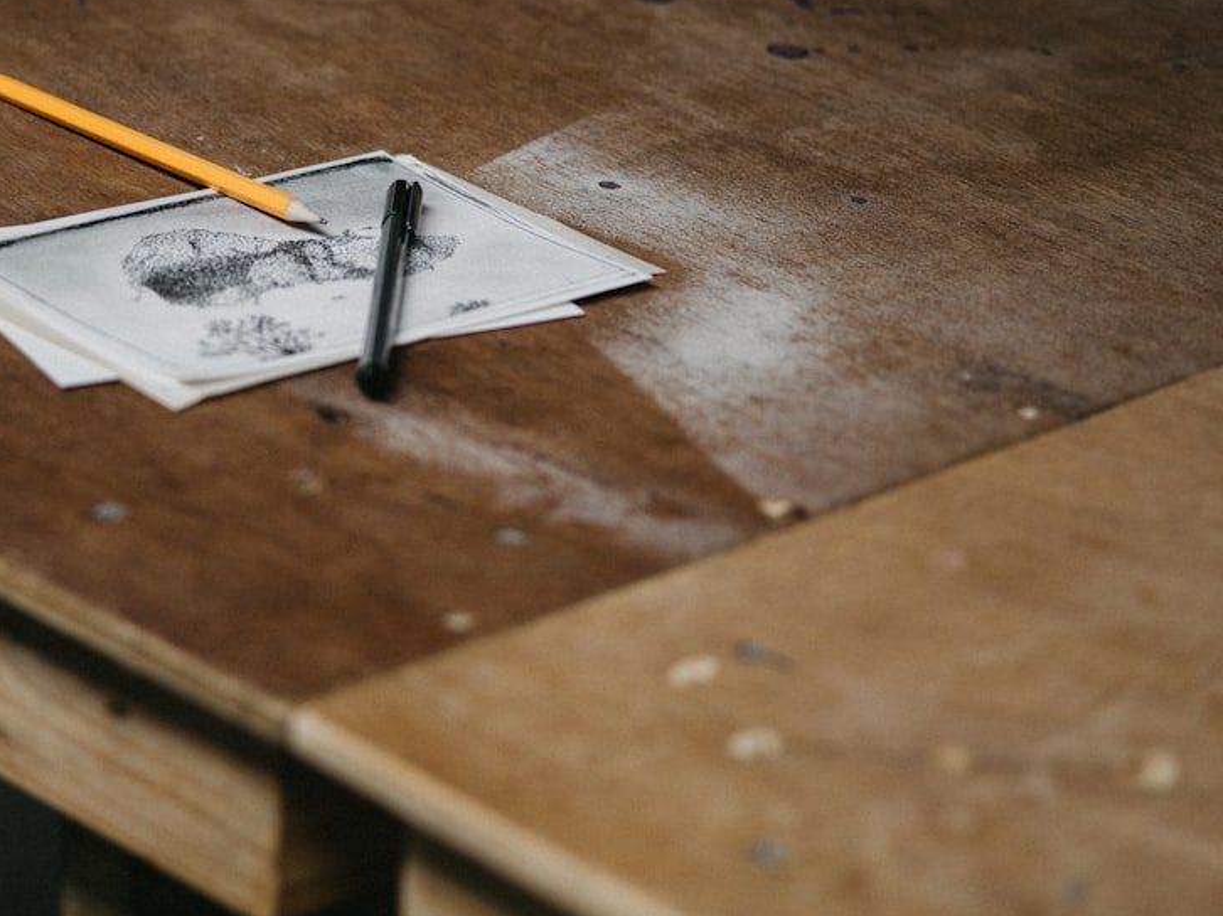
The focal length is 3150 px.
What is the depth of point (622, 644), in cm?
96.8
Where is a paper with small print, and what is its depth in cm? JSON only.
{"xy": [265, 280], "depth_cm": 116.3}
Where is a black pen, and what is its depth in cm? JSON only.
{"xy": [388, 285], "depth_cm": 113.7}
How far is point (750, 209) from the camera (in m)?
1.249
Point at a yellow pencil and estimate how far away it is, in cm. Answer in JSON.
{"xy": [140, 143], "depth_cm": 125.6}
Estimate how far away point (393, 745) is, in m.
0.922
